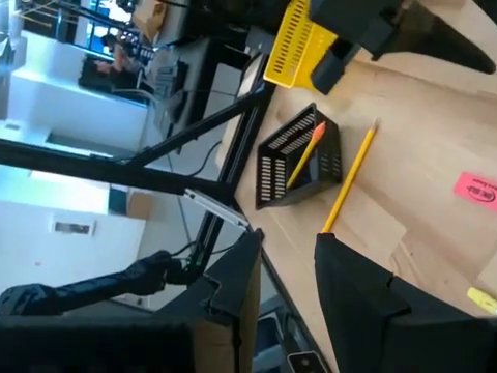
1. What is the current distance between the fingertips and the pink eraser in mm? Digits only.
245
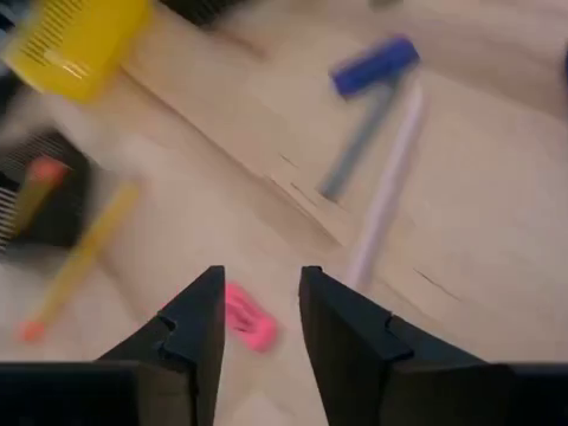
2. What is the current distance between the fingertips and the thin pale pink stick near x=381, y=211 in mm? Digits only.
129
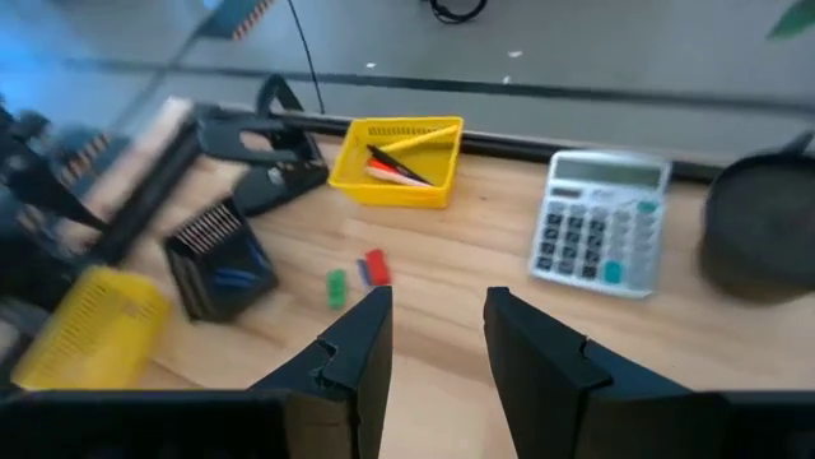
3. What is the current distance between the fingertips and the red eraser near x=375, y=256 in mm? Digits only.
397
